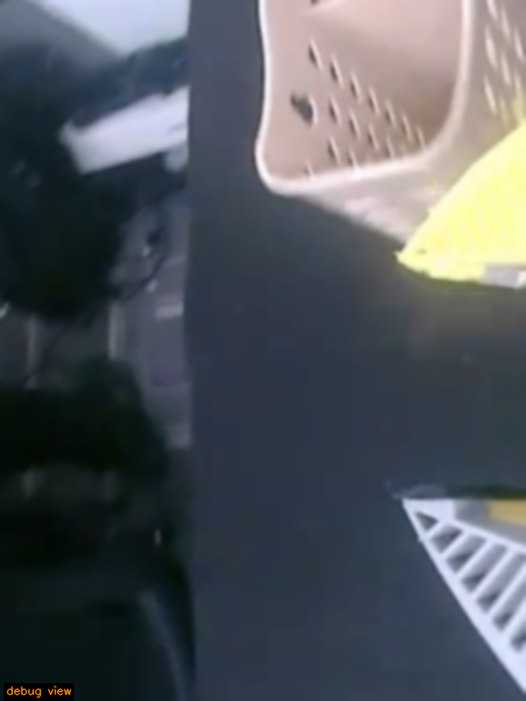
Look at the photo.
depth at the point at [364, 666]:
40.4 centimeters
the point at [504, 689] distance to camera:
36.3 centimeters
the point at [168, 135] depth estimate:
113.3 centimeters
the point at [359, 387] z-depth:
42.2 centimeters
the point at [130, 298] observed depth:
129.7 centimeters
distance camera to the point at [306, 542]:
43.1 centimeters
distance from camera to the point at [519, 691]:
35.9 centimeters
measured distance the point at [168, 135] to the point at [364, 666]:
88.2 centimeters
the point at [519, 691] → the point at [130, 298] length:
102.5 centimeters
